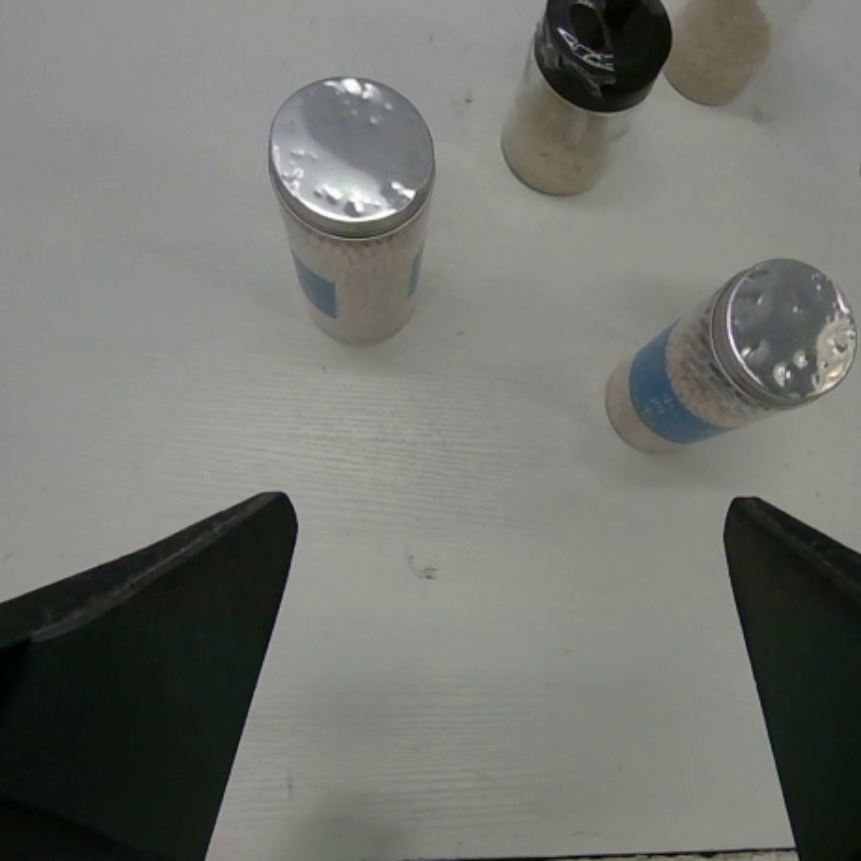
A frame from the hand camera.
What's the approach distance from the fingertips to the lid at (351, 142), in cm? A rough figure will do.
15cm.
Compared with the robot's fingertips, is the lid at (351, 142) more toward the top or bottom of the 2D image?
Top.
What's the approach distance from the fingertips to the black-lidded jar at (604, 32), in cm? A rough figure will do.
26cm.
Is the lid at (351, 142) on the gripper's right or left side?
Left.
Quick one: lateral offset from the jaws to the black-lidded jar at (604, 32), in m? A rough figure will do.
Right: 0.04m.
